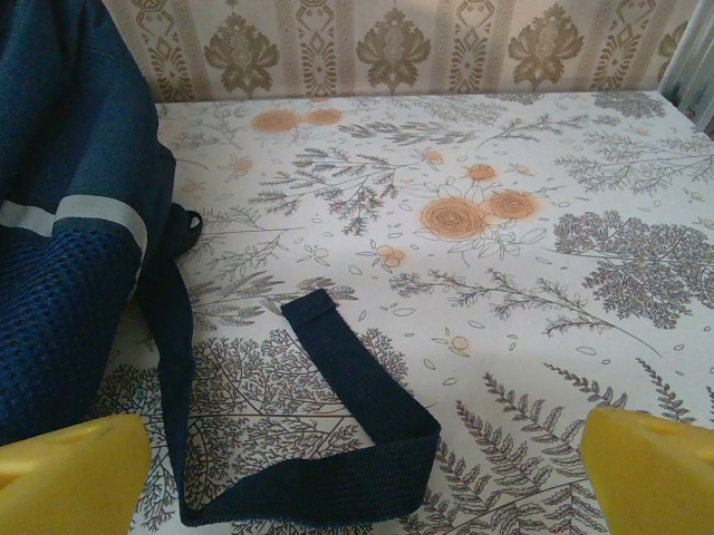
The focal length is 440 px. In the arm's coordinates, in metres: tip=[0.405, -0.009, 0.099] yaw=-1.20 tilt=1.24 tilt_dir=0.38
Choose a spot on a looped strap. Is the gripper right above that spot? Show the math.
Looped strap: at (368, 390)
Where the gripper would land: (370, 529)
Error right in the picture ≈ 0.001 m
Error up in the picture ≈ 0.058 m
Picture right, in the arm's axes = (cos(yaw), sin(yaw)) = (cos(-1.20), sin(-1.20)) = (0.362, -0.932)
Picture up, in the arm's axes = (-sin(yaw), cos(yaw)) = (0.932, 0.362)
Move = error right × picture right + error up × picture up = 0.001 × (0.362, -0.932) + 0.058 × (0.932, 0.362) = (0.054, 0.020) m
Goal = tip + move = (0.405, -0.009) + (0.054, 0.020) = (0.459, 0.011) m
Length of the move = √(0.054² + 0.020²) = 0.058 m
Lined up (within 0.02 m)? 0.058 ≥ 0.02, so no
